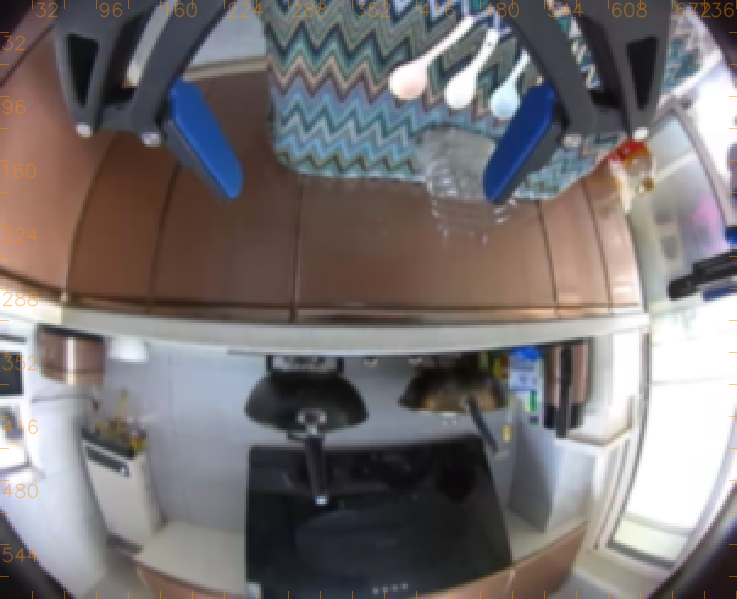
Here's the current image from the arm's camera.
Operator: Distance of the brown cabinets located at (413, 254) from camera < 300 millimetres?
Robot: Nope
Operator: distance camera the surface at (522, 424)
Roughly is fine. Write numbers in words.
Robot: One thousand eighty-one millimetres
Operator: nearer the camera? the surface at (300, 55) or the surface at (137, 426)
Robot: The surface at (300, 55)
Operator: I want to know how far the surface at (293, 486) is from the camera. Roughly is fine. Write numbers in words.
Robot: Eight hundred eight millimetres
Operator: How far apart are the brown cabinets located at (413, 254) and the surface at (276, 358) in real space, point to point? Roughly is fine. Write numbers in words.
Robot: Four hundred ninety-three millimetres
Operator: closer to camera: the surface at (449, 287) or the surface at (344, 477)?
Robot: The surface at (449, 287)
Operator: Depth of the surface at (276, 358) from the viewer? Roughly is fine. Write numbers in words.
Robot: Seven hundred sixty-seven millimetres
